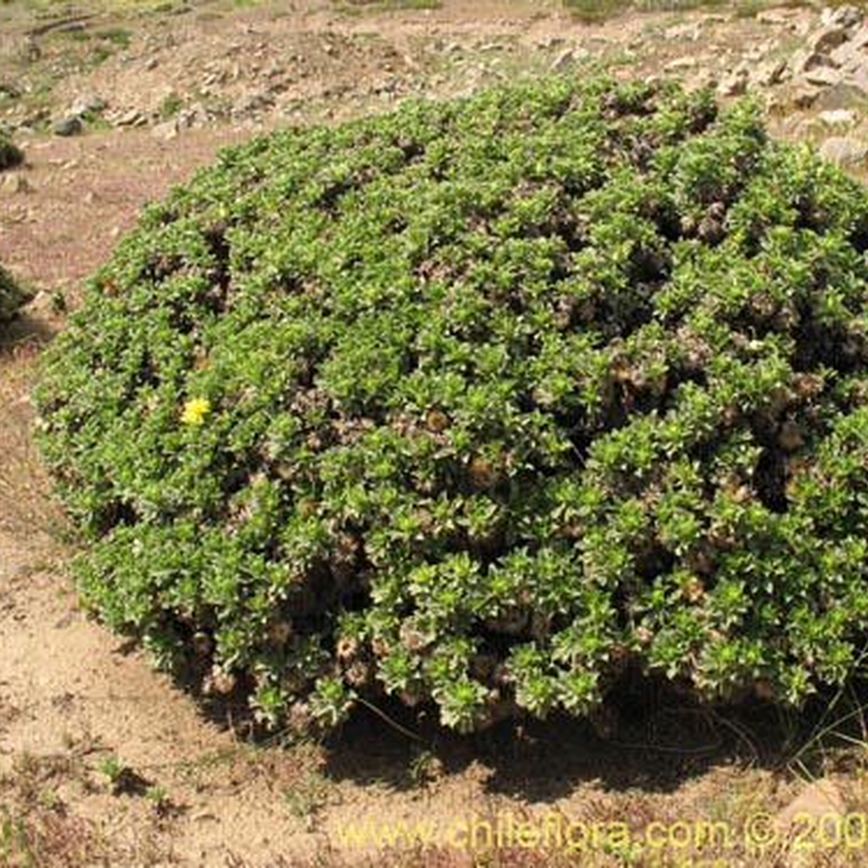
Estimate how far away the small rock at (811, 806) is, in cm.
331.6
